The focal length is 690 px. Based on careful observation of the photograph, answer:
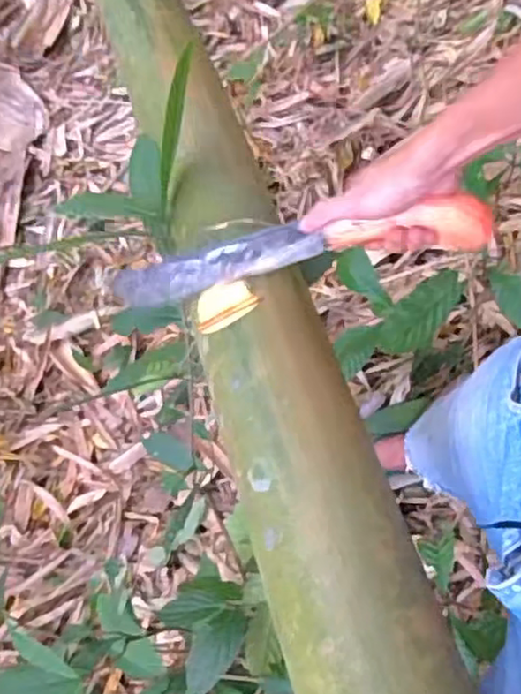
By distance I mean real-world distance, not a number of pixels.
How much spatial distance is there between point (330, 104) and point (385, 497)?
5.198 feet

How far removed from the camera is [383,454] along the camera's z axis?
1328 mm

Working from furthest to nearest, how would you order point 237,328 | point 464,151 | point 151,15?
point 151,15 > point 237,328 > point 464,151

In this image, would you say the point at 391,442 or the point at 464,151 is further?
the point at 391,442

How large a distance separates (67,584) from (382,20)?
67.71 inches

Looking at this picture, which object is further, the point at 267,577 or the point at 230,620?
the point at 230,620

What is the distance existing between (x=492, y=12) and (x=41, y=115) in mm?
1531

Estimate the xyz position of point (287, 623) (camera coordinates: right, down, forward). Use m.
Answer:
(0.021, 0.217, 0.542)

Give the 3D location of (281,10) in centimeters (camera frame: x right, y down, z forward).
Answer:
(6.9, -111.3, 229.0)

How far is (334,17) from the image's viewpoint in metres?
2.07

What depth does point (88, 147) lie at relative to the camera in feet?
7.68

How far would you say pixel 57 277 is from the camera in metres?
2.03

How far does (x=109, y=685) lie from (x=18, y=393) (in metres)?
0.78

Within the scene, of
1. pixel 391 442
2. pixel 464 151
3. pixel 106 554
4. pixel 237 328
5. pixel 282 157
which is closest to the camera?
pixel 464 151

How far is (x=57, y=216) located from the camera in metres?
2.20

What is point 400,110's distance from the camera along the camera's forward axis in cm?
177.2

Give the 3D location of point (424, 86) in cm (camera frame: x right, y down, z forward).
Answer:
(41.6, -66.0, 175.4)

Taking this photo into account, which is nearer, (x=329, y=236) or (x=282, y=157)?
(x=329, y=236)

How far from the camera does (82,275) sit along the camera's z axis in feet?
6.65

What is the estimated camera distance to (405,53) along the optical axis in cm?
179.4

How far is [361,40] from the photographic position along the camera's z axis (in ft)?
6.57

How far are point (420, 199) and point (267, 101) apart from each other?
156.7cm

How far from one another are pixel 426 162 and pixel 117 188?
178.1 centimetres
